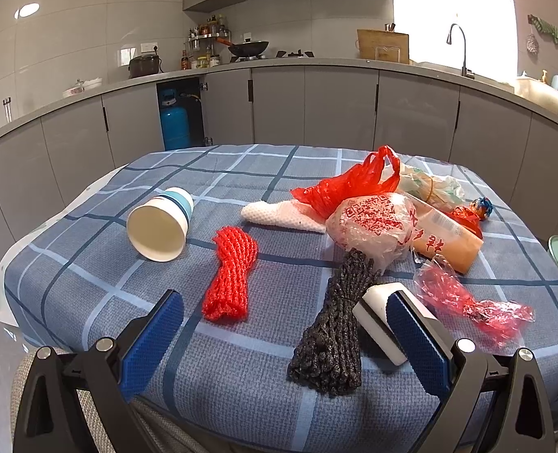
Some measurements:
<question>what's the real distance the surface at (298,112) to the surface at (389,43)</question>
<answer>~814 mm</answer>
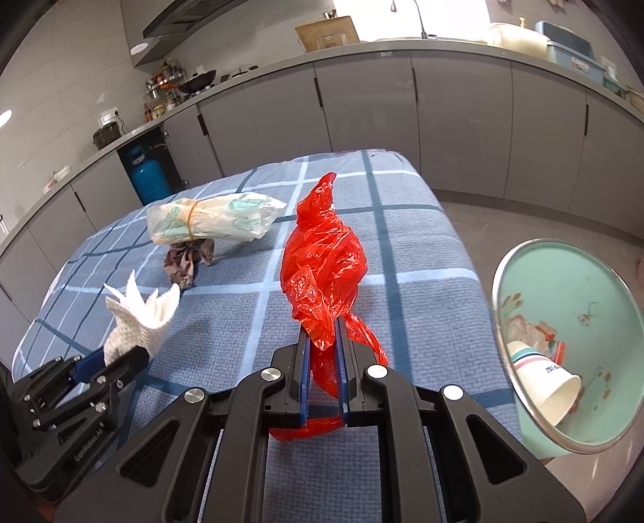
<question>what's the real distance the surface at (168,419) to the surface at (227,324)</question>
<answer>~147 mm</answer>
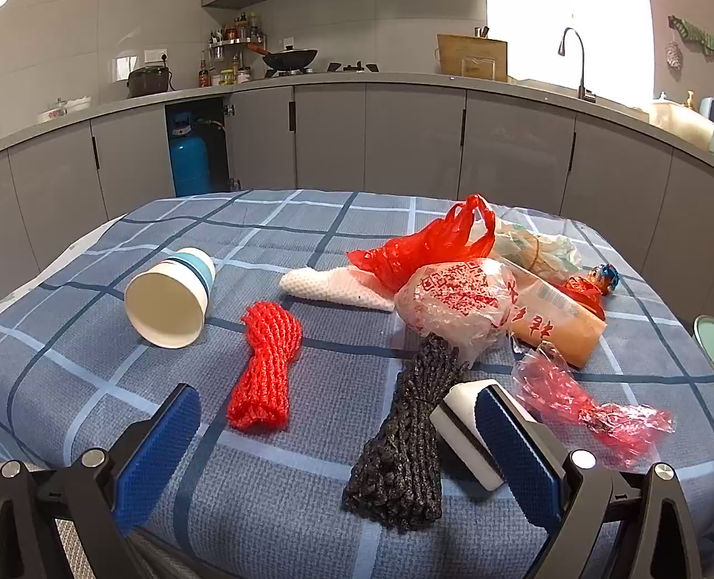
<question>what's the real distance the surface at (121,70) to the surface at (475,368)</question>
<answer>~2265 mm</answer>
